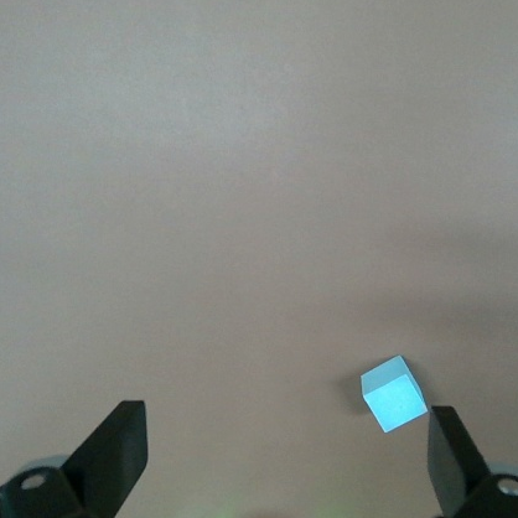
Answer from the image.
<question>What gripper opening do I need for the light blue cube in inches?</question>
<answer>2.6</answer>
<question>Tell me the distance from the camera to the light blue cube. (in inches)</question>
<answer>23.2</answer>
